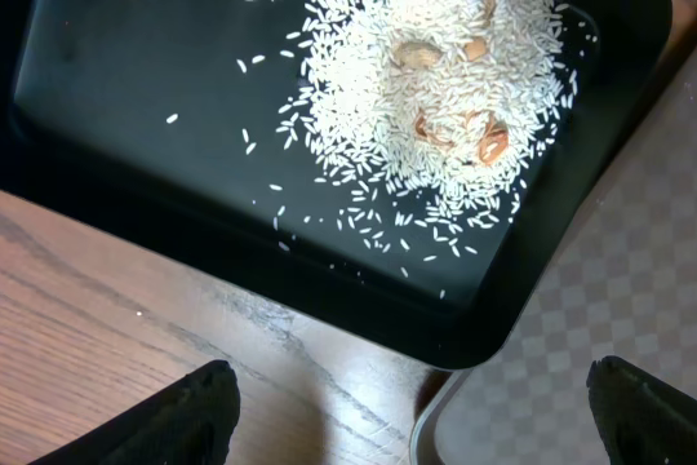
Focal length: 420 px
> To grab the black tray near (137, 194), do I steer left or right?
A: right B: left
B
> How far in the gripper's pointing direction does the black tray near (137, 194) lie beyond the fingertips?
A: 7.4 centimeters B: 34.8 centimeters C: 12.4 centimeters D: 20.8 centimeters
C
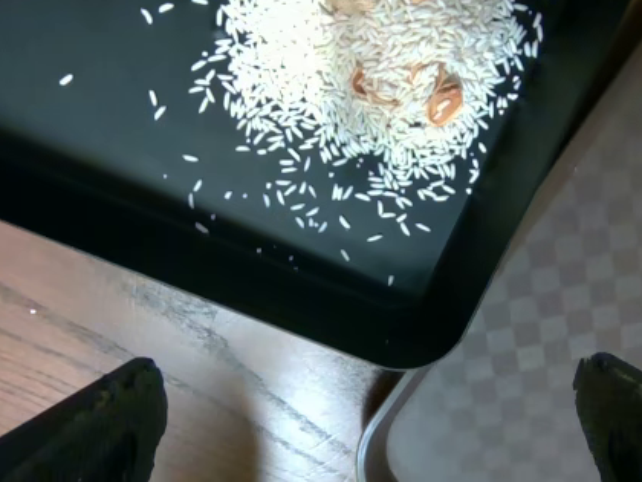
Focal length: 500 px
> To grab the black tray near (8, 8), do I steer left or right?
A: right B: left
B
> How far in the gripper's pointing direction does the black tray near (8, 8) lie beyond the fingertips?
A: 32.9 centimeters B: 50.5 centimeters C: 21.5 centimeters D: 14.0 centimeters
D
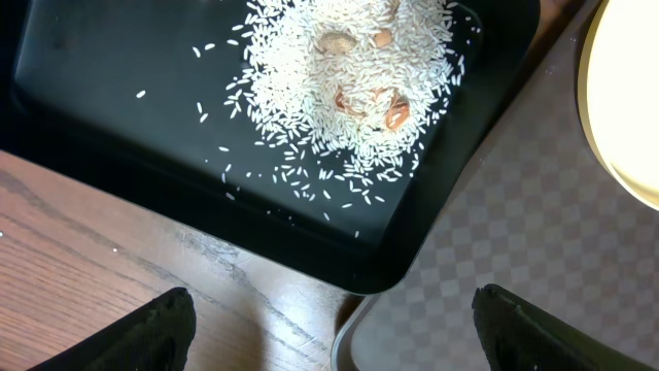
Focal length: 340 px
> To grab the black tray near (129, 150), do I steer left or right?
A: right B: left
B
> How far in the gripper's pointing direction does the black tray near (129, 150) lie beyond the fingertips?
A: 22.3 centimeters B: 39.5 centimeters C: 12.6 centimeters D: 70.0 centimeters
C
